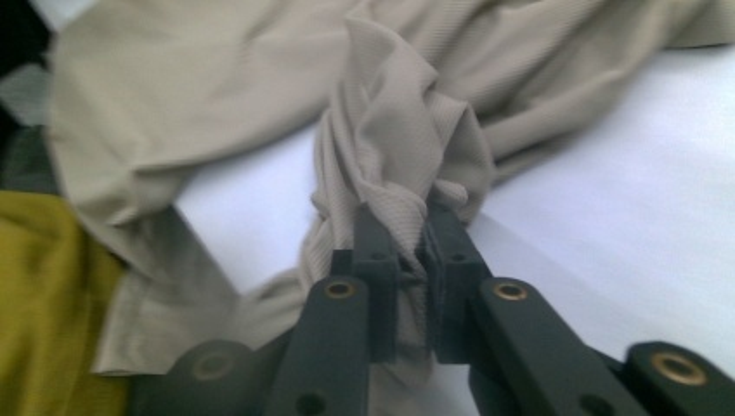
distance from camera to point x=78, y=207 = 6.5 inches
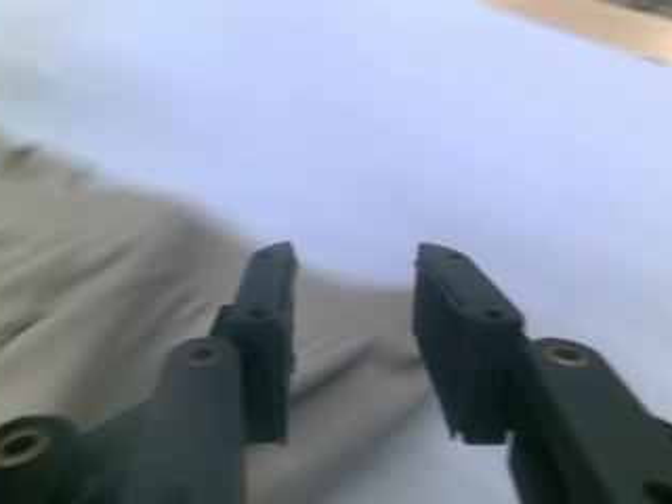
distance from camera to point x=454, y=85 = 10.3 inches
